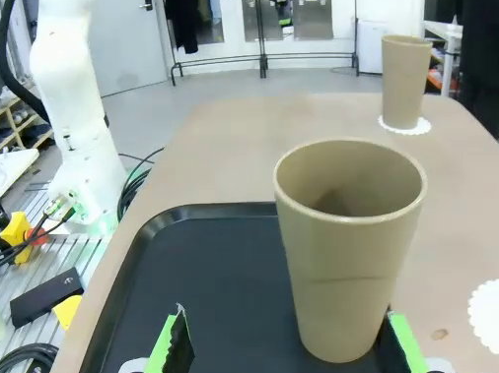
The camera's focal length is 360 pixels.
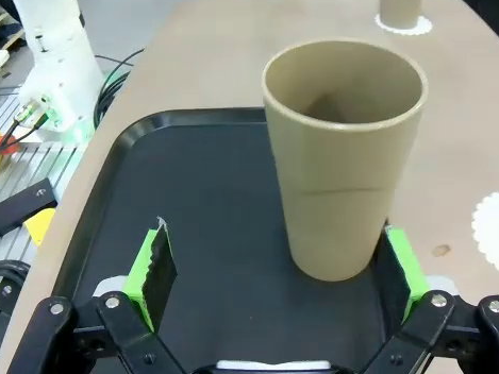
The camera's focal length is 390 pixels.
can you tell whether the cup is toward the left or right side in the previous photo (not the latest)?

Right

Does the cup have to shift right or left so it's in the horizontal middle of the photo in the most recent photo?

Left

